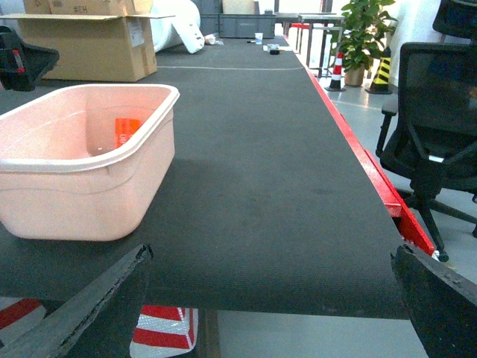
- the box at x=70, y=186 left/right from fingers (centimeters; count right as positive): -21.3
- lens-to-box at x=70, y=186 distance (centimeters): 34.9
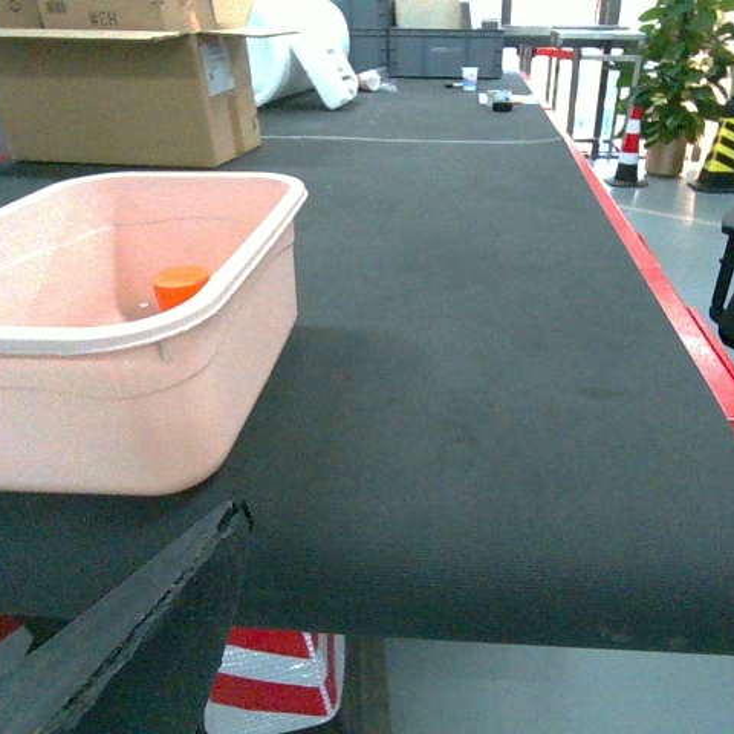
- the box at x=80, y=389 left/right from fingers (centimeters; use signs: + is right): -21.5
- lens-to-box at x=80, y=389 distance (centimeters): 35.0
